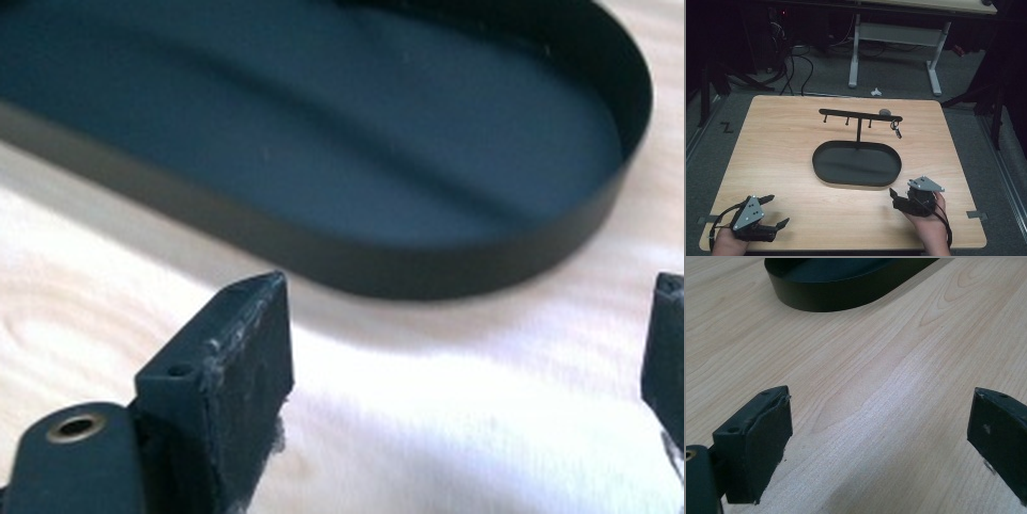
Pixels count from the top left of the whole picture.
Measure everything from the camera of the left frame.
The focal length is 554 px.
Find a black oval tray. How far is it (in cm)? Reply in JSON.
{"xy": [267, 125], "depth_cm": 20.9}
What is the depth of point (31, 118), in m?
0.175
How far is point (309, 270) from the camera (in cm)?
16.5
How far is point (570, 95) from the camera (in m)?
0.219
